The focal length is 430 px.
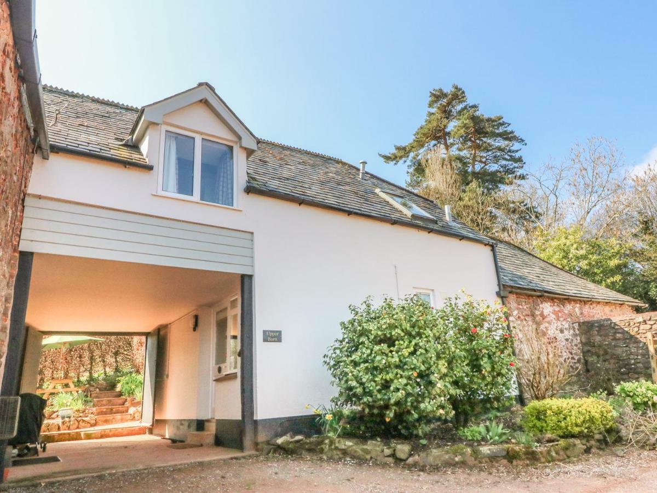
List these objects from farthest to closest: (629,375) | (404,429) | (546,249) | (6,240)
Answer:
(546,249) → (629,375) → (404,429) → (6,240)

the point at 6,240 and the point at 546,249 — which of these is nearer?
the point at 6,240

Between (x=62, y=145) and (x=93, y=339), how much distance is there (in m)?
12.1

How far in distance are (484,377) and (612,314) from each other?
1179 cm

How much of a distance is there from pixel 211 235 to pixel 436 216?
298 inches

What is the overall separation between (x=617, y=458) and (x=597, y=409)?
0.86 metres

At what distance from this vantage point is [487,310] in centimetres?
877

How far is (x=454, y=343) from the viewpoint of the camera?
802 centimetres

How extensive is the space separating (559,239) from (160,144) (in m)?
19.8

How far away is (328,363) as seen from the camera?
7934 millimetres

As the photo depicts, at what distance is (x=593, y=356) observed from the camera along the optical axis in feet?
46.8

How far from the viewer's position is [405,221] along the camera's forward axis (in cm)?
1085

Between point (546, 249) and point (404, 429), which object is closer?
point (404, 429)

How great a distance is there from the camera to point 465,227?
13594 mm

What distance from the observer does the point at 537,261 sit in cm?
1778

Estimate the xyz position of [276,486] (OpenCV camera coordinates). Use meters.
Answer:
(-0.67, 3.06, 5.48)

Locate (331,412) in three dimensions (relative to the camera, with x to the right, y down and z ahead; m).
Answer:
(0.06, 3.05, 7.87)

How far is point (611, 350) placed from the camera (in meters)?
13.8

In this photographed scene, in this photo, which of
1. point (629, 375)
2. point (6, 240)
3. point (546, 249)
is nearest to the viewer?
point (6, 240)

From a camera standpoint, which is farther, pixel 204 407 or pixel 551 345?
pixel 551 345

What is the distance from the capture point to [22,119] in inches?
219

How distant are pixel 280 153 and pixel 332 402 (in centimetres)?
787

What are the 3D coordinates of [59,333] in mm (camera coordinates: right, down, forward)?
(-8899, 2870, 14188)
